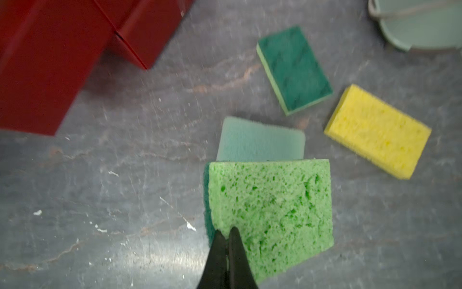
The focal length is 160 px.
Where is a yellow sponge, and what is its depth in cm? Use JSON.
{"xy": [368, 125], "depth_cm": 22.6}
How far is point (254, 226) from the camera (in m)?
0.099
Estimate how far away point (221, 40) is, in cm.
26.9
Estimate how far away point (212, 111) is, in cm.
25.1
